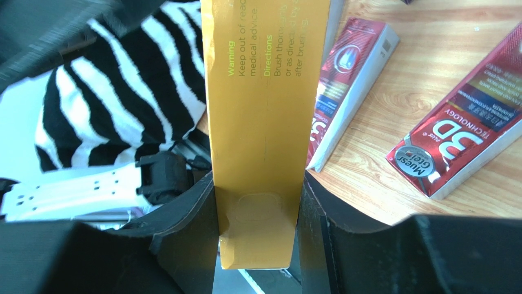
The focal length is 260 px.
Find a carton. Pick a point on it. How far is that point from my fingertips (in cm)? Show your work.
Where the fingertips would meet: at (256, 176), depth ≈ 14.9 cm
Carton: at (470, 127), depth ≈ 22.0 cm
Forward = object depth − fingertip depth = 22.0 − 14.9 = 7.1 cm
Right of the fingertips ≈ 18.0 cm
Down from the fingertips ≈ -3.3 cm
Total distance = √(forward² + right² + down²) = √(7.1² + 18.0² + (-3.3)²) = 19.6 cm
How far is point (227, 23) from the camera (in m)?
0.082
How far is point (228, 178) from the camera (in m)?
0.115
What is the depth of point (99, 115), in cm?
49.4
